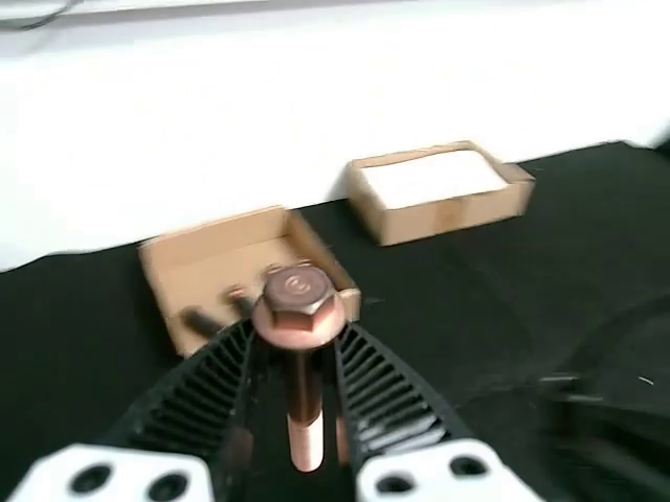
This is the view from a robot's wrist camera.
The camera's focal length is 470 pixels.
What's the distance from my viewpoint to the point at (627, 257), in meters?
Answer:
0.504 meters
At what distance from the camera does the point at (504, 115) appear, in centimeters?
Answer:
58.7 centimeters
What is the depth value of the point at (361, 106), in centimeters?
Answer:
50.9 centimeters
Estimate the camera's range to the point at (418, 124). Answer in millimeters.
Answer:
551 millimeters
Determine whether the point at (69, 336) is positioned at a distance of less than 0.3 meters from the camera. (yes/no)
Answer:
no
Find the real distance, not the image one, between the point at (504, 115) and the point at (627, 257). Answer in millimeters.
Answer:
216 millimeters
